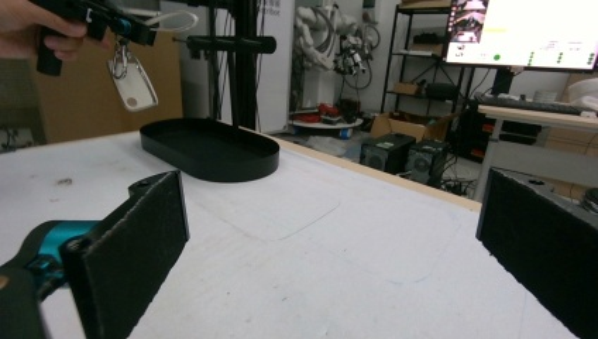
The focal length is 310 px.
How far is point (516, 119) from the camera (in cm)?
117.9
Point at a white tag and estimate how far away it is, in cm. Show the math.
Position in the image: (133, 85)
Edge pixels: (112, 81), (144, 68)
Apparent span = sqrt((144 - 112)**2 + (81 - 68)**2) = 35 px
Real span ~ 4.0 cm
Distance from the camera = focal length * real span / apparent span = 310 * 4.0 / 35 = 35.4 cm
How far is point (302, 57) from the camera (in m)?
2.948
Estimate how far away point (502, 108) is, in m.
1.282
